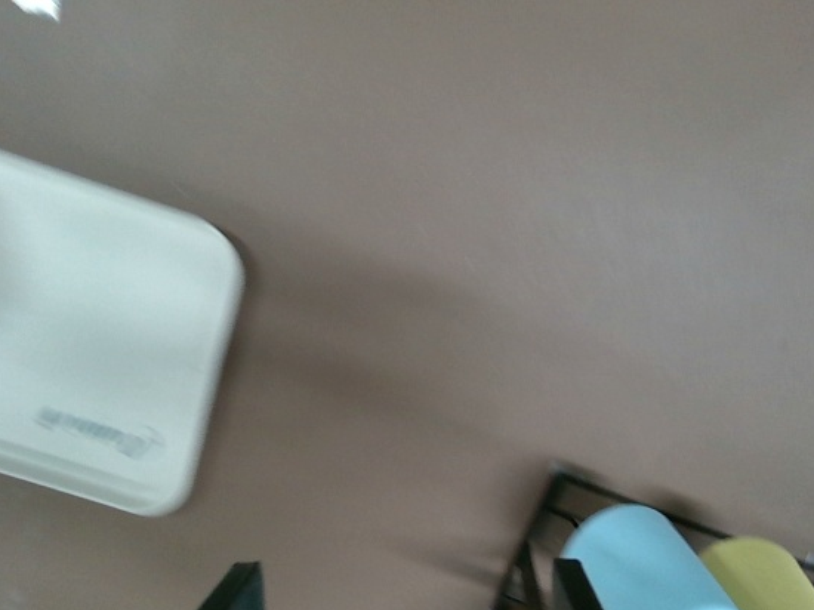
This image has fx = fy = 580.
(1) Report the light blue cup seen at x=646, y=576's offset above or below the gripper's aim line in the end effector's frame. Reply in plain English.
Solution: The gripper's vertical error to the light blue cup seen at x=646, y=576, expressed in its own frame, is 0.061 m down.
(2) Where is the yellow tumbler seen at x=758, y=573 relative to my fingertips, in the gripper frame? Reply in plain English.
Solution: The TCP reaches the yellow tumbler seen at x=758, y=573 after a tool-frame translation of 0.180 m right, 0.065 m down and 0.139 m forward.
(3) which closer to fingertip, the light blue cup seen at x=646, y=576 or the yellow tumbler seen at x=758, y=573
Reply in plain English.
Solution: Of the light blue cup seen at x=646, y=576 and the yellow tumbler seen at x=758, y=573, the one closer to the gripper's fingertips is the light blue cup.
